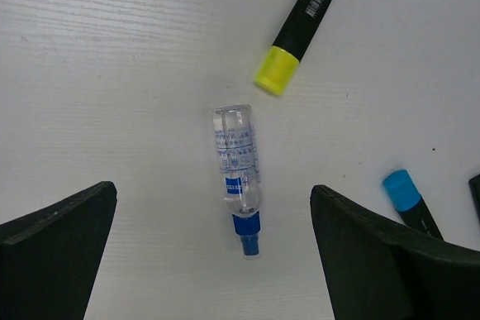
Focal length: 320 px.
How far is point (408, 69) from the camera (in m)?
0.295
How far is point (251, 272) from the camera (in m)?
0.299
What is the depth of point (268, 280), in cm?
30.3
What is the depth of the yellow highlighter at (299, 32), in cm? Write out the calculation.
Physical span ≈ 2.5 cm
Edge pixels: (284, 24), (311, 39)
Apparent span = sqrt((311 - 284)^2 + (39 - 24)^2) = 31 px
Depth = focal length * physical span / apparent span = 320 * 2.5 / 31 = 25.8 cm
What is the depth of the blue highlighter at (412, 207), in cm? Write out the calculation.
Physical span ≈ 2.5 cm
Edge pixels: (400, 215), (423, 202)
Apparent span = sqrt((423 - 400)^2 + (215 - 202)^2) = 26 px
Depth = focal length * physical span / apparent span = 320 * 2.5 / 26 = 30.8 cm
